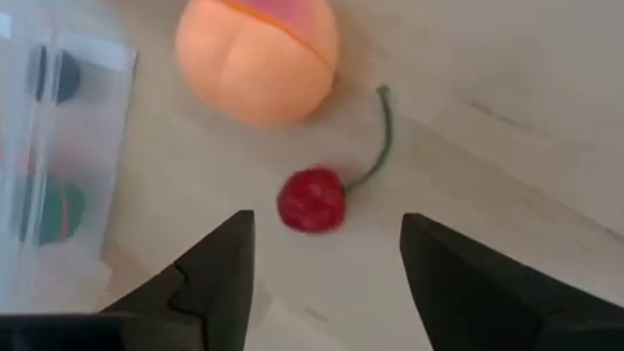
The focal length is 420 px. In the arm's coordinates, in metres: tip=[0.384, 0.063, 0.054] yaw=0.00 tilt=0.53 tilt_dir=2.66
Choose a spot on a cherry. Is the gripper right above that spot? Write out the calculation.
Cherry: at (312, 197)
Going straight down, the gripper lands at: (380, 193)
Error right in the picture ≈ -0.019 m
Error up in the picture ≈ 0.000 m
Picture right, in the arm's axes = (cos(yaw), sin(yaw)) = (cos(0.00), sin(0.00)) = (1.000, 0.000)
Picture up, in the arm's axes = (-sin(yaw), cos(yaw)) = (0.000, 1.000)
Move = error right * picture right + error up * picture up = -0.019 * (1.000, 0.000) + 0.000 * (0.000, 1.000) = (-0.019, 0.000) m
Goal = tip + move = (0.384, 0.063) + (-0.019, 0.000) = (0.365, 0.063) m
Distance to move = sqrt((-0.019)^2 + 0.000^2) = 0.019 m
Lined up (within 0.02 m)? 0.019 < 0.02, so yes
